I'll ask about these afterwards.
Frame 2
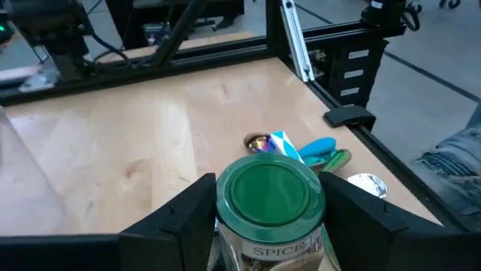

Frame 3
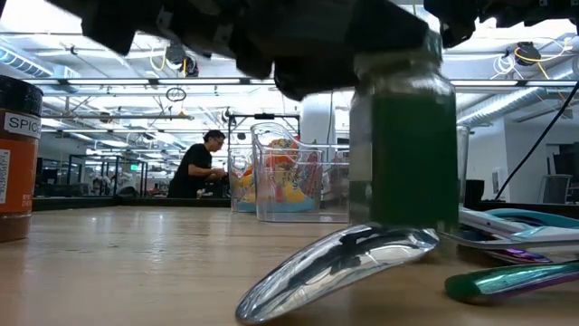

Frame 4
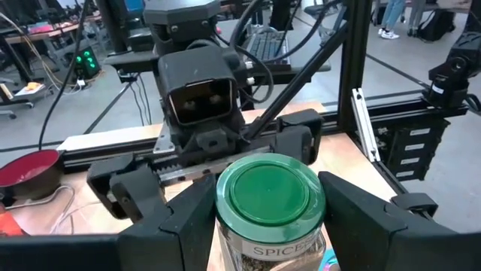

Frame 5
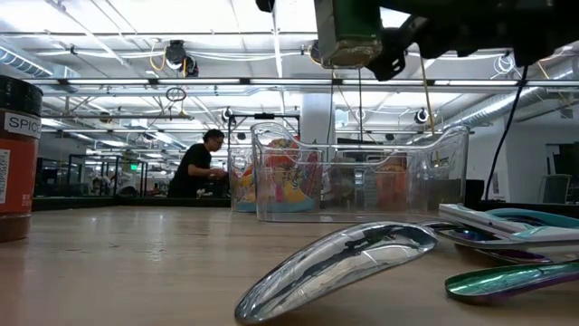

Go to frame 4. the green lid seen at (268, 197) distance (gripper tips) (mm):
21
